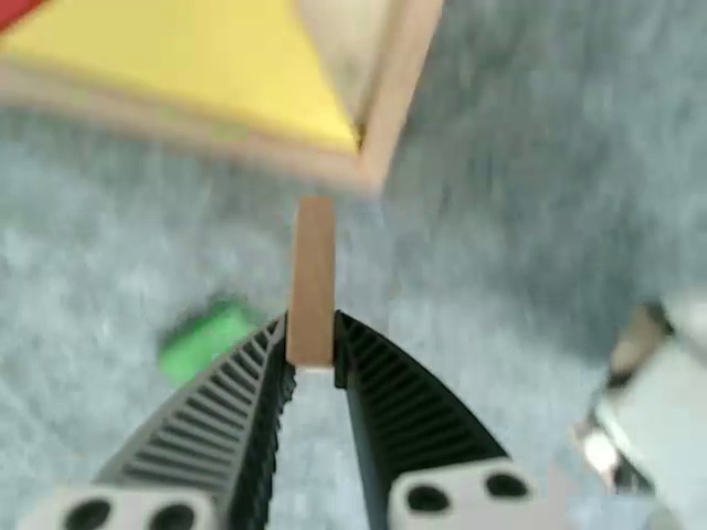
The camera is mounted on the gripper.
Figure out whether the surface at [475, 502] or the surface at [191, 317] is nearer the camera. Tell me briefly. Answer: I'd say the surface at [475, 502].
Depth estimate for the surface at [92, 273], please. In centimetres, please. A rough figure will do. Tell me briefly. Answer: The surface at [92, 273] sits about 17 cm away.
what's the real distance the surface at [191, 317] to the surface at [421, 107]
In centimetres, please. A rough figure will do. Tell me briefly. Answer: I'd say 11 cm.
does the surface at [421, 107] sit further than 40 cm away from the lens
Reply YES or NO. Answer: NO
